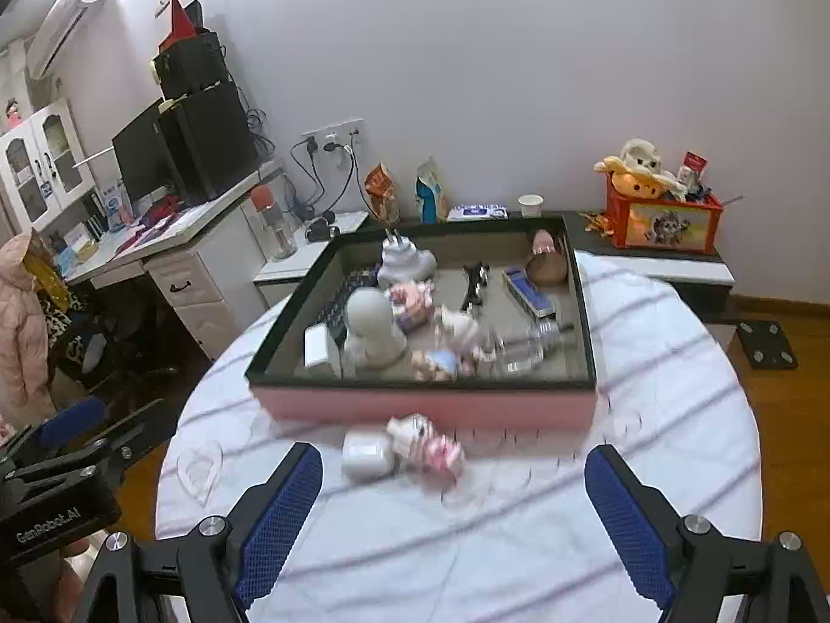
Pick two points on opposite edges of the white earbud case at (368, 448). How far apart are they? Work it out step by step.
Actual size ≈ 3.9 cm
Edges: (368, 429), (368, 480)
Size in pixels = 480 - 429 = 51 px
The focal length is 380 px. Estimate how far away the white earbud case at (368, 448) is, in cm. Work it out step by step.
Distance = focal length * actual size / size in pixels = 380 * 3.9 / 51 = 29.1 cm
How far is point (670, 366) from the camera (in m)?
0.287
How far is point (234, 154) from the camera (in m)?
0.983
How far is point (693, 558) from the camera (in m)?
0.057
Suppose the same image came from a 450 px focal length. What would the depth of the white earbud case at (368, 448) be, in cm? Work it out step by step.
Distance = focal length * actual size / size in pixels = 450 * 3.9 / 51 = 34.4 cm
